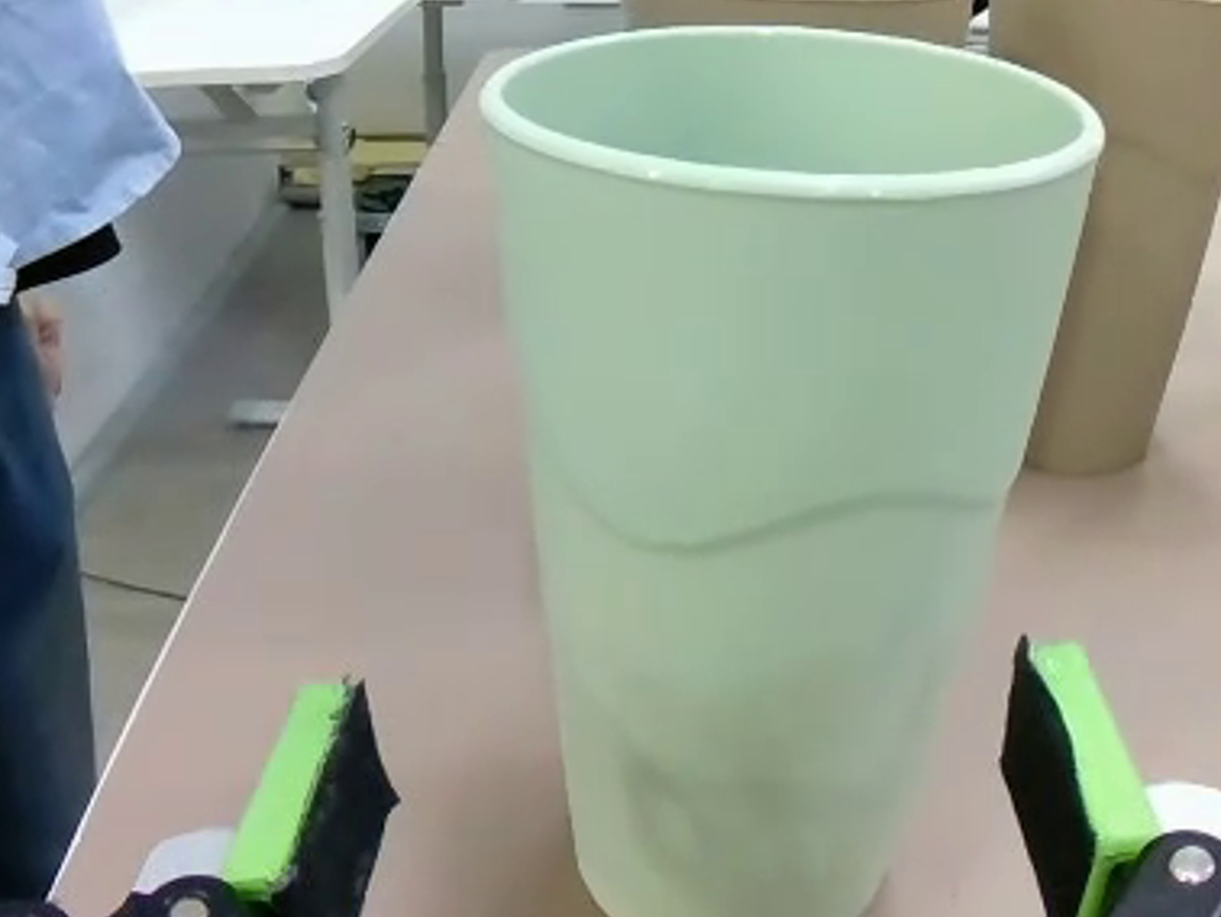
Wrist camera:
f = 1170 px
Any idea how wide the mint green cup located at x=789, y=240 is (cm)? Return JSON.
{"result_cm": 7.5}

The tan cup located at x=1148, y=33 and the mint green cup located at x=789, y=240: which is further from the camera? Return JSON.
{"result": "tan cup"}

Find the real distance, not the image one, between the mint green cup located at x=789, y=240 and the tan cup located at x=1148, y=33. Use cm. Return JSON.
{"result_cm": 21.9}

